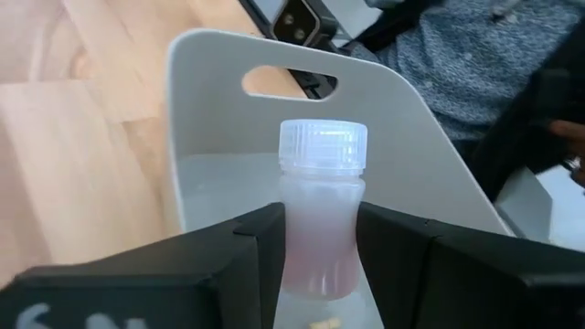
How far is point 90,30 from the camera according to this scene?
187 millimetres

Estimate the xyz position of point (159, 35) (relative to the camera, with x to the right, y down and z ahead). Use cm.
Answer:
(-9.8, -9.6, 21.3)

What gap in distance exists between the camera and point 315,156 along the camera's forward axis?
0.093m

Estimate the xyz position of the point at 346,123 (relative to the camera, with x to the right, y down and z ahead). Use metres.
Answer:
(0.017, -0.014, 0.095)

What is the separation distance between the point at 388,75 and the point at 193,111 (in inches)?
4.17

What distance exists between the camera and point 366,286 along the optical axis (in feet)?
0.571

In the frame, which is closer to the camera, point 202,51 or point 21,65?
point 202,51

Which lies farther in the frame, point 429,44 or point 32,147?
point 429,44

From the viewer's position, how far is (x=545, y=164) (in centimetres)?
59.6

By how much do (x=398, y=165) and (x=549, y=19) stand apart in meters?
0.504

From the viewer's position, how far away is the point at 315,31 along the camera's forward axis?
0.757 feet

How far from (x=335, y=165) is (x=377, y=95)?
92 millimetres

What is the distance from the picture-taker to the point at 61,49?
170mm

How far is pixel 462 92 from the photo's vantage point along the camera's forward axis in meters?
0.547

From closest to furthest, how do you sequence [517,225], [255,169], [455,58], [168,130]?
1. [168,130]
2. [255,169]
3. [517,225]
4. [455,58]

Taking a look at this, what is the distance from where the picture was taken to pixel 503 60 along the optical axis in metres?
0.499

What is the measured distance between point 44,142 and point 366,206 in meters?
0.151
